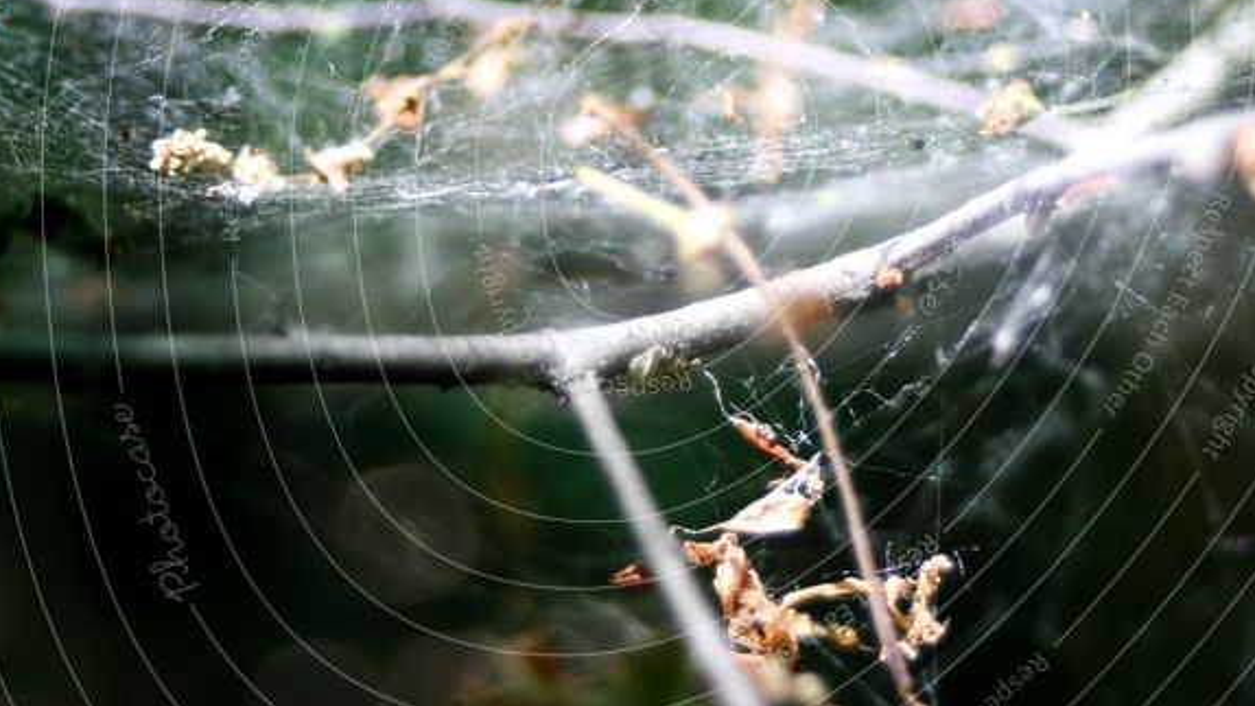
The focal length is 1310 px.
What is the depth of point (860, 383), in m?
0.18
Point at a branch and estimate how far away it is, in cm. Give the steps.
Pixel: (807, 392)
Edge pixels: (611, 108), (912, 702)
Apparent size = sqrt((912 - 611)^2 + (702 - 108)^2) = 666 px
True size ≈ 9.0 cm
Distance from the camera = focal length * true size / apparent size = 1310 * 9.0 / 666 = 17.7 cm
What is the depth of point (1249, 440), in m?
0.18
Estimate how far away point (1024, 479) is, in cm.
18.3
